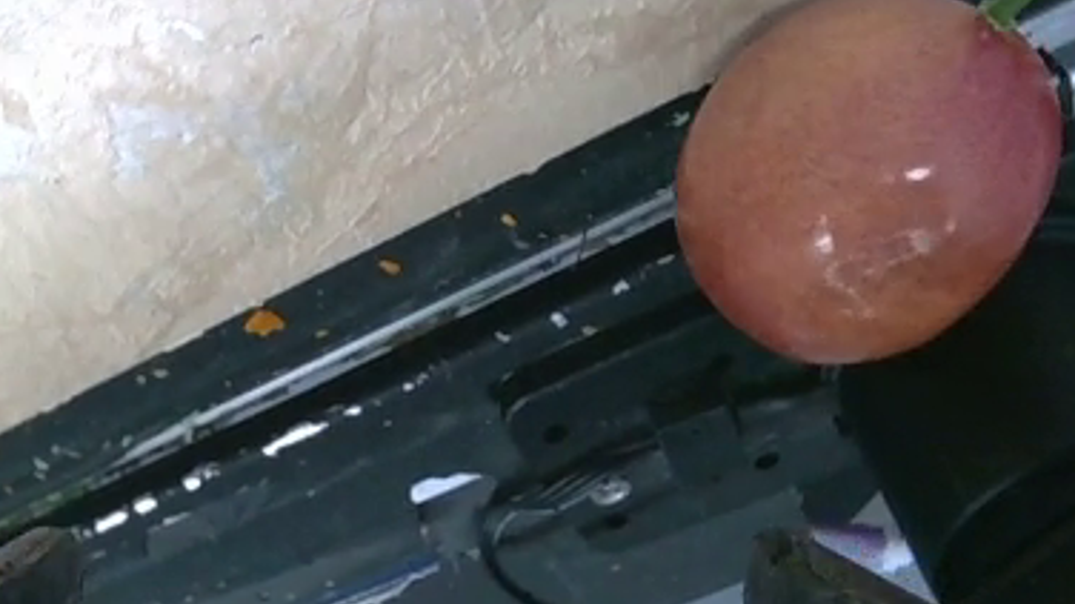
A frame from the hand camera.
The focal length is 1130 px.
Q: Give your best guess for how wide the red-orange fruit at (x=870, y=156) is. I need it in centimeters.
A: 5.7 centimeters or so.
